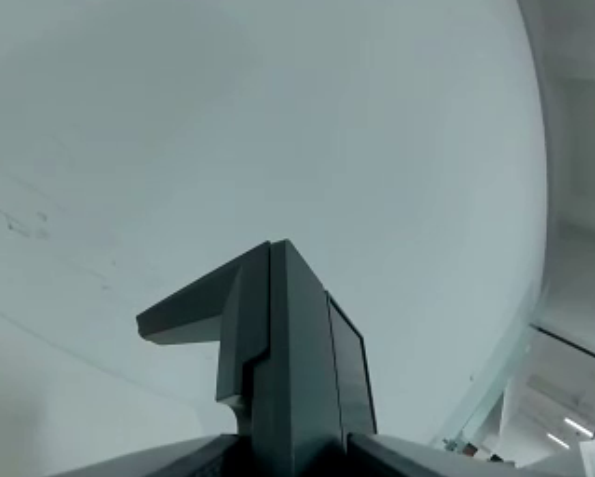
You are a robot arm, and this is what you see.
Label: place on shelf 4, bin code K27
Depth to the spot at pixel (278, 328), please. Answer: about 10.6 cm
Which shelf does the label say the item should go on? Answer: The label says it should go on shelf 4.
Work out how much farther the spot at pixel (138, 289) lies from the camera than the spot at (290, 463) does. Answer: about 29.9 cm
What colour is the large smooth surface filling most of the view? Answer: Pale grey-white
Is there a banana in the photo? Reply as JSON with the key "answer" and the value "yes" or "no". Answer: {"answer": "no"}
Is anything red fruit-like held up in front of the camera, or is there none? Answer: None
